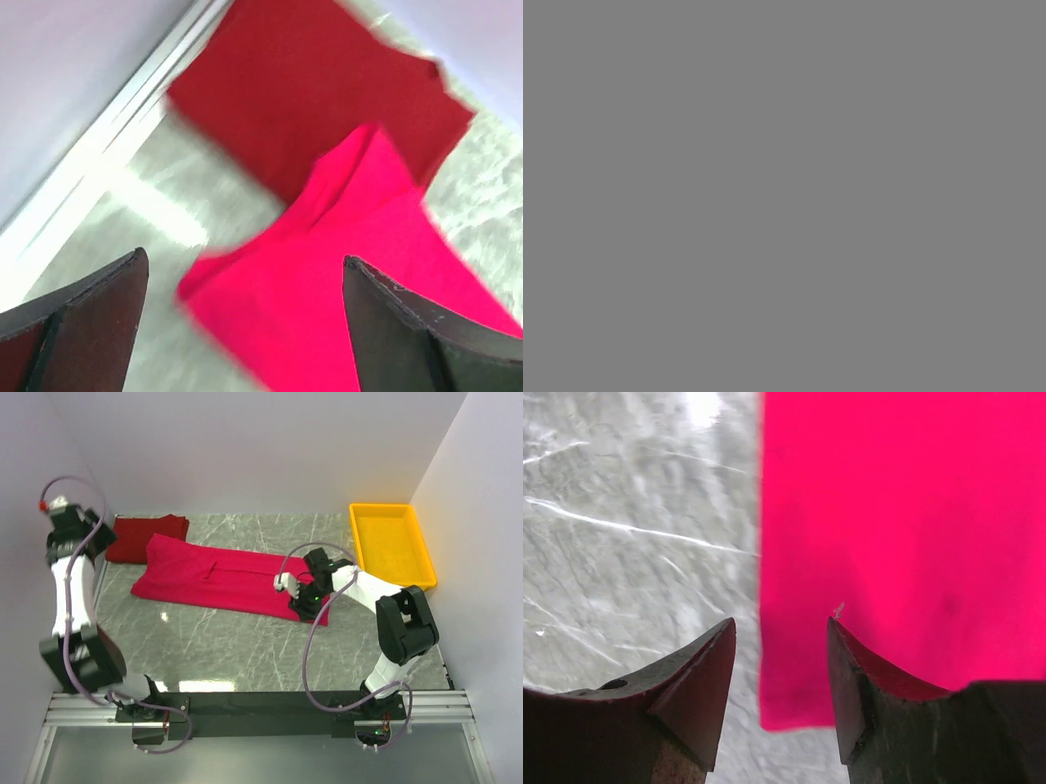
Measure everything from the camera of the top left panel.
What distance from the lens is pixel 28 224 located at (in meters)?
0.337

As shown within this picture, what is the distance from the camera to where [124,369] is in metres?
0.125

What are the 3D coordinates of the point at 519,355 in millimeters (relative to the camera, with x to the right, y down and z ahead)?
(40, 25, 60)

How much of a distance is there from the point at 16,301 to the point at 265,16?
13.40 inches

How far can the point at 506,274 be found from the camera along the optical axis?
465mm

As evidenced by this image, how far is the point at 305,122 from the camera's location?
39.1 cm

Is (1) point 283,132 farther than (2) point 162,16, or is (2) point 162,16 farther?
(1) point 283,132

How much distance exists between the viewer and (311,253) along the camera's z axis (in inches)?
15.37

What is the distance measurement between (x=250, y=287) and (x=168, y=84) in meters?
0.195

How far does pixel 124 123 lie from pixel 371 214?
0.810ft

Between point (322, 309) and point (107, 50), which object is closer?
point (107, 50)

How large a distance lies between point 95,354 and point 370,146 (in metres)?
0.326

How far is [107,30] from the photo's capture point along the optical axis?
26.8 cm

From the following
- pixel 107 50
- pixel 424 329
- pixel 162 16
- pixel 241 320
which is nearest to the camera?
pixel 424 329

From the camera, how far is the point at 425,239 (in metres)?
0.433

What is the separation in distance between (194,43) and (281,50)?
84 millimetres

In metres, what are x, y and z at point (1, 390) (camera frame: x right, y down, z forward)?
(-0.044, 0.033, 0.066)

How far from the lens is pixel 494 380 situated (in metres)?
0.052

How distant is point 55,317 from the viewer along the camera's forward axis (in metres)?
0.085

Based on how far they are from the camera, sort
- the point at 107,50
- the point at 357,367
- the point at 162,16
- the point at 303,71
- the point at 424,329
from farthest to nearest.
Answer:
the point at 303,71
the point at 162,16
the point at 107,50
the point at 357,367
the point at 424,329

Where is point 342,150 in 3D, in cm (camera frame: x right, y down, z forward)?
(7.6, -4.3, 38.1)

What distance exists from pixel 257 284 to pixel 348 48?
0.253 meters

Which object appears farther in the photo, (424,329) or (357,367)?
(357,367)
